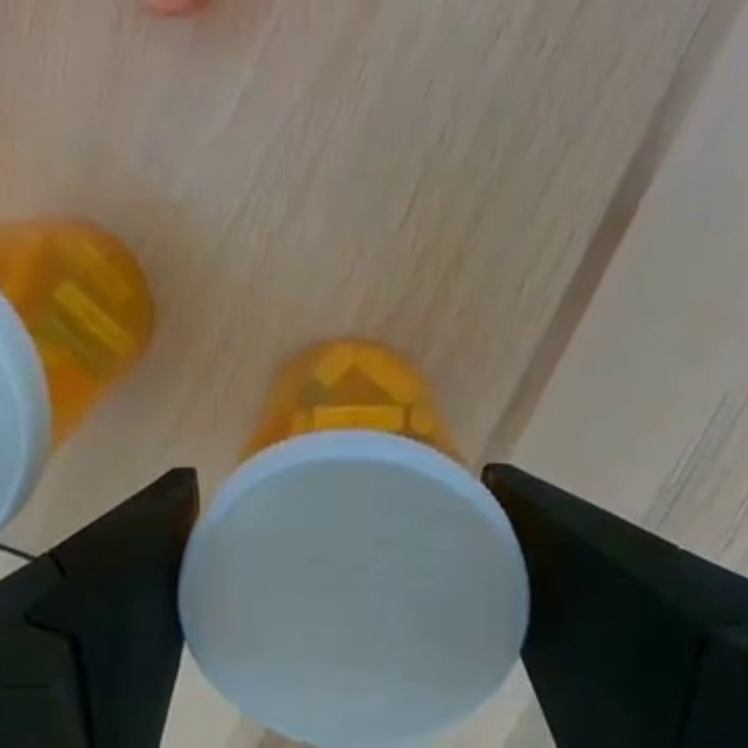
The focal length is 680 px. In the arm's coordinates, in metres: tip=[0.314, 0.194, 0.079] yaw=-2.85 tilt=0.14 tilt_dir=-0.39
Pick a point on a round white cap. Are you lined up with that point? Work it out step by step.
Round white cap: at (356, 589)
Where the gripper would land: (338, 498)
Offset right in the image ≈ 0.003 m
Offset up in the image ≈ 0.000 m
Image right, in the arm's axes = (cos(yaw), sin(yaw)) = (cos(-2.85), sin(-2.85)) = (-0.958, -0.287)
Image up, in the arm's axes = (-sin(yaw), cos(yaw)) = (0.287, -0.958)
Move = offset right × image right + offset up × image up = 0.003 × (-0.958, -0.287) + 0.000 × (0.287, -0.958) = (-0.003, -0.001) m
Target = tip + move = (0.314, 0.194) + (-0.003, -0.001) = (0.311, 0.193) m
Length of the move = √((-0.003)² + (-0.001)²) = 0.003 m
Lined up (within 0.02 m)? 0.003 < 0.02, so yes
